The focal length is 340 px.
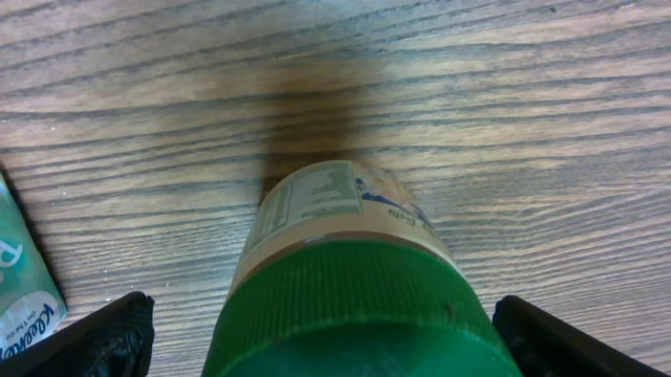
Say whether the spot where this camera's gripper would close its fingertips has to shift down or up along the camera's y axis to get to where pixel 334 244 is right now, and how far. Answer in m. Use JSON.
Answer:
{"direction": "up", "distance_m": 0.023}

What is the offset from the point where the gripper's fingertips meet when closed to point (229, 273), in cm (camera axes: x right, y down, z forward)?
(-4.4, 0.3, 5.1)

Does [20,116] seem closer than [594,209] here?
Yes

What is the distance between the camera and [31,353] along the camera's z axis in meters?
0.062

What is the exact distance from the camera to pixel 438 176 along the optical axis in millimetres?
134

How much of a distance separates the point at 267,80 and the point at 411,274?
0.280ft

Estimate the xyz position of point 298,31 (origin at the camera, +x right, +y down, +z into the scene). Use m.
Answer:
(-0.011, -0.052, 0.113)

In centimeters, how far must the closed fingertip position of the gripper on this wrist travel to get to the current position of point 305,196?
3.3

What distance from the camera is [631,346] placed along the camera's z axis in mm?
173

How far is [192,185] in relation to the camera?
0.429 ft

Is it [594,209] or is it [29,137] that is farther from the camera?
[594,209]

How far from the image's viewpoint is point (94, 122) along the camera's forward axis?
0.120 metres

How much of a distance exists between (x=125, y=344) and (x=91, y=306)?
0.088m

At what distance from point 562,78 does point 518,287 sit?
0.093 metres

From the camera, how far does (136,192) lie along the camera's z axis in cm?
13.1

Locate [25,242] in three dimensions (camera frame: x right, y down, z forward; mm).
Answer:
(-116, 21, 128)

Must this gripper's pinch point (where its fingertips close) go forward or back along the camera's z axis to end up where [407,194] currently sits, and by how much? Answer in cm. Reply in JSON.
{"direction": "forward", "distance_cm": 2.2}

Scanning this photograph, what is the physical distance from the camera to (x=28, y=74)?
0.372 ft

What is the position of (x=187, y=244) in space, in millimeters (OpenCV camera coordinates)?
(-60, 24, 140)

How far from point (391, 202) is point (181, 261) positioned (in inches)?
3.85

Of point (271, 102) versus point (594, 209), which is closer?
point (271, 102)

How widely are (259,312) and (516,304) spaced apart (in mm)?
65

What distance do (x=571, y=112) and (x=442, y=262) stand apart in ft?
0.318

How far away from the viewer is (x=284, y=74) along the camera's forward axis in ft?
0.387

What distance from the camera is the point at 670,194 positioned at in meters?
0.142
